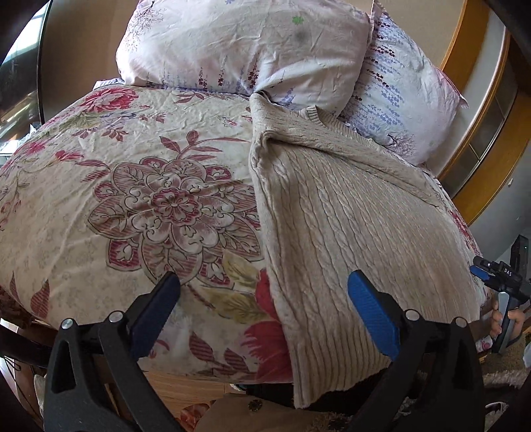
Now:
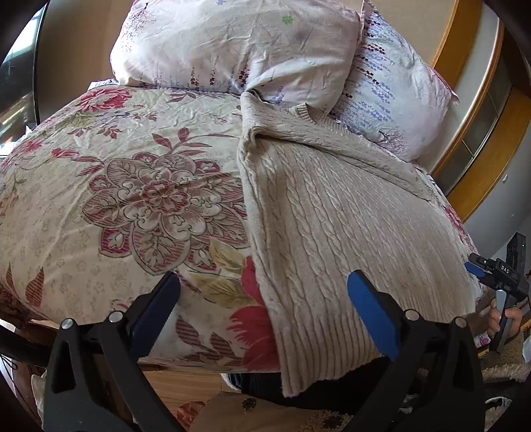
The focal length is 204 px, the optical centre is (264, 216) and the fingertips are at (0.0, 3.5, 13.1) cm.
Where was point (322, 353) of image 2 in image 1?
[334, 365]
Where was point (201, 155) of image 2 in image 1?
[212, 160]
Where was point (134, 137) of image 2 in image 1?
[141, 140]
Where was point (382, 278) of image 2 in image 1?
[392, 289]
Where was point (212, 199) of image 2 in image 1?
[224, 209]
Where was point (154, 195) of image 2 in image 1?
[163, 204]
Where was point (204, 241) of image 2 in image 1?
[216, 253]
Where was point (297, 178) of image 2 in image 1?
[310, 186]
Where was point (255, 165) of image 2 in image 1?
[268, 173]
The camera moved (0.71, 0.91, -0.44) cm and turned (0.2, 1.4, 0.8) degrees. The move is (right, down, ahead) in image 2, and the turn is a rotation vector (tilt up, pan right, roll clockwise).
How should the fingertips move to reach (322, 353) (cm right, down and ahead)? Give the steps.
In image 1: (334, 365)
Lens distortion: too large to triangulate
Estimated depth ≈ 10.5 cm
Right of the camera ≈ 3.7 cm
Down from the camera ≈ 8.7 cm
From the fingertips = (right, down, depth) - fingertips = (3.7, 8.7, 10.5) - (0.0, 3.5, 13.1) = (3.7, 5.2, -2.6) cm
Is that point where the fingertips would close? no
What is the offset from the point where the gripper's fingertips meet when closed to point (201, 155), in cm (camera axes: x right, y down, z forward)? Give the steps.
In image 1: (212, 160)
Lens distortion: small
Without the rotation = (212, 160) rotated by (-0.2, -1.4, -0.8) degrees = (206, 161)
Parallax in y = 161 - 155 = 6 px, too small to triangulate
Estimated depth ≈ 20.2 cm
Right of the camera ≈ -6.6 cm
Down from the camera ≈ -6.5 cm
From the fingertips = (right, down, depth) - fingertips = (-6.6, -6.5, 20.2) - (0.0, 3.5, 13.1) = (-6.6, -10.0, 7.1) cm
Is that point where the fingertips would close? no
